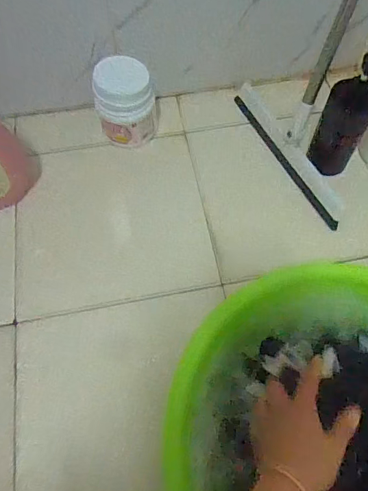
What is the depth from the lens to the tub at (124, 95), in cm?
65.0
